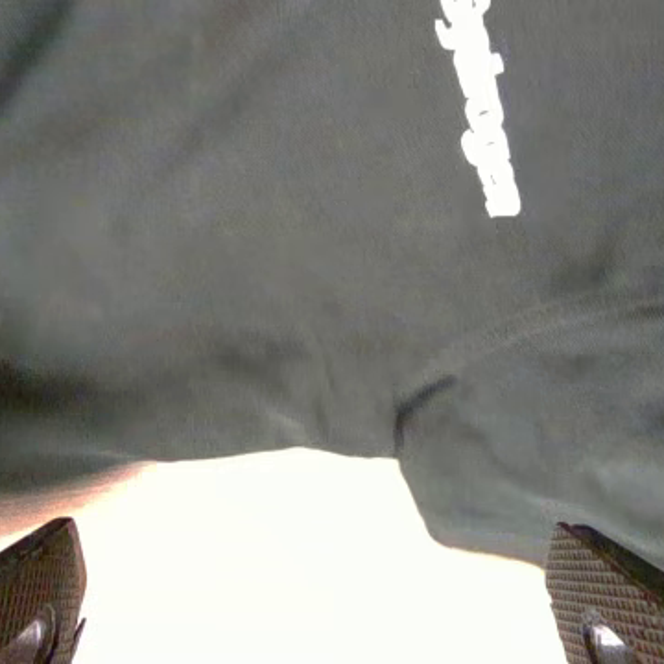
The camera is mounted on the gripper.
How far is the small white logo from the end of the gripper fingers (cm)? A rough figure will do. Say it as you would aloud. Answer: Thirteen centimetres.
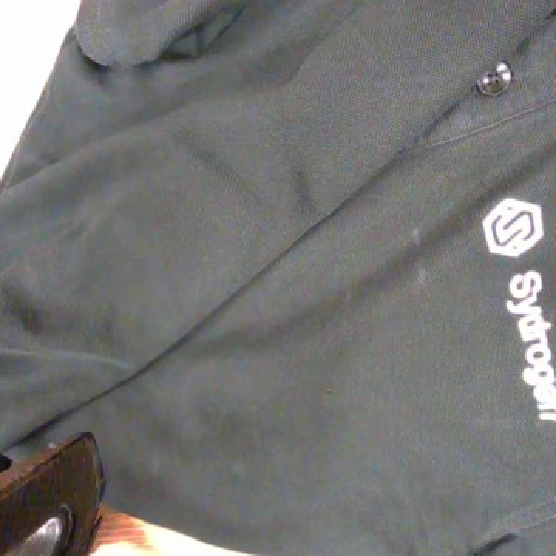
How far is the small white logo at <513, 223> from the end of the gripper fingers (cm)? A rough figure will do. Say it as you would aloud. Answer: Thirteen centimetres.
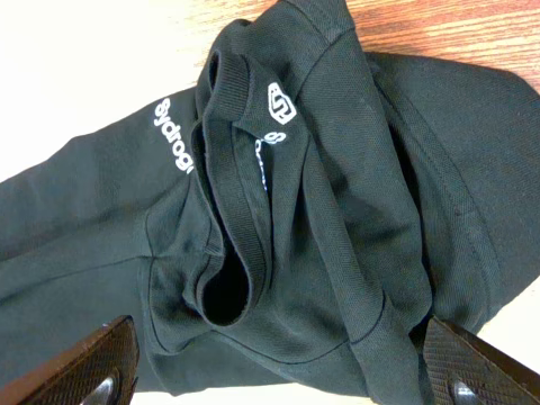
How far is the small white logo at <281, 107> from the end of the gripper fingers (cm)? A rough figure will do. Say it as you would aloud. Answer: Eleven centimetres.
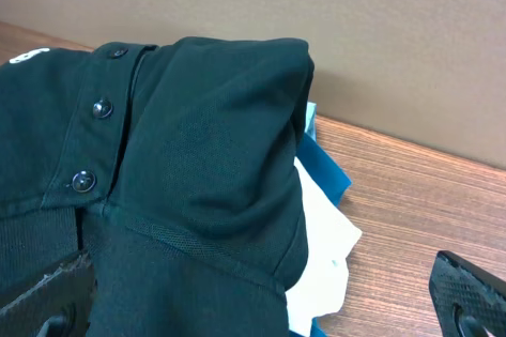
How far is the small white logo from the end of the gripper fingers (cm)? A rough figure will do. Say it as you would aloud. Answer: Twenty centimetres.
